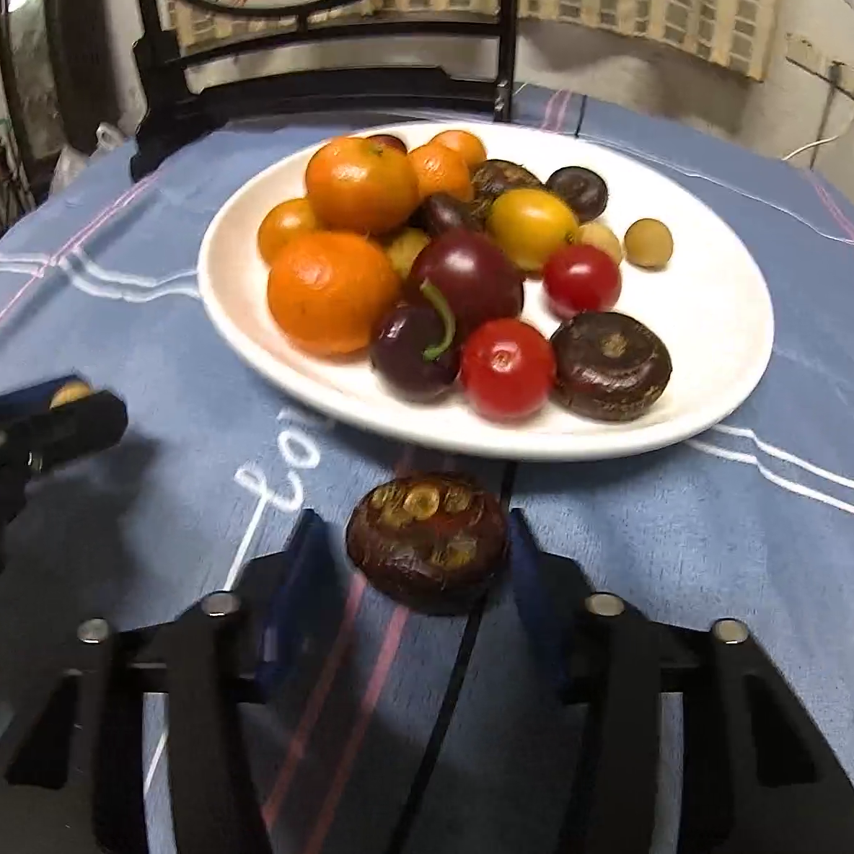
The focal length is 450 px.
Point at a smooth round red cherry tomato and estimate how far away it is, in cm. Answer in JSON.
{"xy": [505, 363], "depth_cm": 11.8}
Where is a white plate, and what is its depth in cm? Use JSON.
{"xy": [710, 308], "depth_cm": 16.3}
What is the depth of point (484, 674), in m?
0.100
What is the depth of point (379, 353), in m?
0.128
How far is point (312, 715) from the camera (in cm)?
9.4
